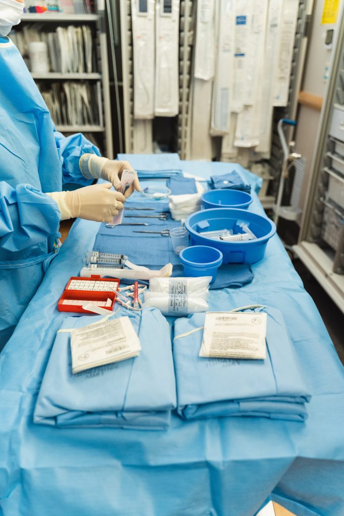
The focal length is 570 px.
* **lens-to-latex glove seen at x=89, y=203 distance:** 1.55 metres.
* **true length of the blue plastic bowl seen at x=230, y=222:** 0.26 metres.
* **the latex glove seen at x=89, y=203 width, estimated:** 0.09 metres.
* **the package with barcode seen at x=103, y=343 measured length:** 0.14 metres.
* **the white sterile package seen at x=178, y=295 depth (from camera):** 1.41 metres.
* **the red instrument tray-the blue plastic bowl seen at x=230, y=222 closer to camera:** The red instrument tray.
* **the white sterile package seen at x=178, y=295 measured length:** 0.16 metres.
